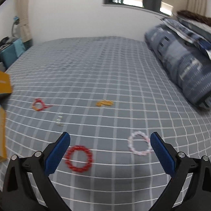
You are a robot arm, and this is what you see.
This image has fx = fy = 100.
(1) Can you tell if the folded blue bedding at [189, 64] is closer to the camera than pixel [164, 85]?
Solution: yep
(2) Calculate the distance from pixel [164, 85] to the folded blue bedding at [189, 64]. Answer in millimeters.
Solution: 186 mm or so.
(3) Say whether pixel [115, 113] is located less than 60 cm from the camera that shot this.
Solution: yep
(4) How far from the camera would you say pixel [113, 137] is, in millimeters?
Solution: Approximately 269 mm.
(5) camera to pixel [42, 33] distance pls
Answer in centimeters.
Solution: 81.1 cm.
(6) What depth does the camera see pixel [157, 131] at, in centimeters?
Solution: Roughly 27.2 cm.
